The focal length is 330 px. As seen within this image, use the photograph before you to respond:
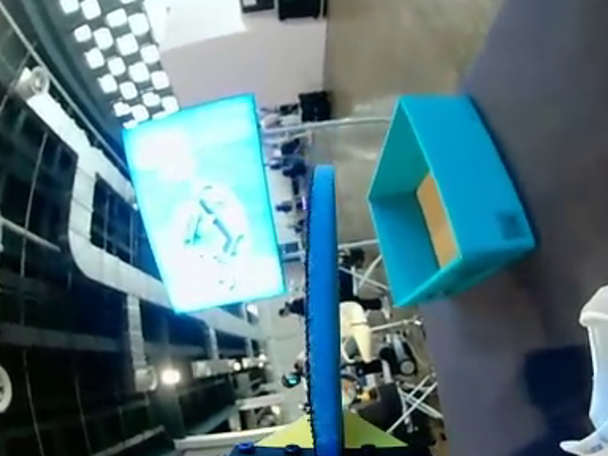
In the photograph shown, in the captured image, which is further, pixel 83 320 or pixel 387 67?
pixel 83 320

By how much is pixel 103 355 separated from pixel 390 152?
5.34m

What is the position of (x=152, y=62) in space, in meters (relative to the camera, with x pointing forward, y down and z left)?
(5.265, -3.209, 2.830)

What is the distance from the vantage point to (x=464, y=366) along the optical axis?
678mm

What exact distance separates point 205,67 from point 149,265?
12.609 feet

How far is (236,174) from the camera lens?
1531 mm

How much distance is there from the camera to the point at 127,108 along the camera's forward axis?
5.85 m

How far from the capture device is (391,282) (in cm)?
75.6

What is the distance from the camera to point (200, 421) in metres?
5.93

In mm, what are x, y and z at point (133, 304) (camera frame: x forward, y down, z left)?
(5307, 1236, 3070)

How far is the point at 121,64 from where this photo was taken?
5.14m

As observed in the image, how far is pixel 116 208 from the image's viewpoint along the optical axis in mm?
5520

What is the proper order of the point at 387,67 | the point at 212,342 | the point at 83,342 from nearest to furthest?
the point at 387,67
the point at 83,342
the point at 212,342

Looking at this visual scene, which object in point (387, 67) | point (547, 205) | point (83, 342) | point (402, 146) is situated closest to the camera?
point (547, 205)

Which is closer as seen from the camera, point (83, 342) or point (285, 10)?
point (83, 342)

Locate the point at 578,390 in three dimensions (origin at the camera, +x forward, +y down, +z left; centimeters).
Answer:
(30.6, 20.8, -38.5)

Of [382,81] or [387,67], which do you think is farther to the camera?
[382,81]

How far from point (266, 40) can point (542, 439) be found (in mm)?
5985

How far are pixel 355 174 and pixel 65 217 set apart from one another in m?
4.42

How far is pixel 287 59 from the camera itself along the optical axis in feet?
17.75

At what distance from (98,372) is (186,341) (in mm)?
2534

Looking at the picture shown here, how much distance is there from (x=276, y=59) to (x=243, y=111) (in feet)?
15.31

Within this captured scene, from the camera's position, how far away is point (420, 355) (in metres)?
3.14
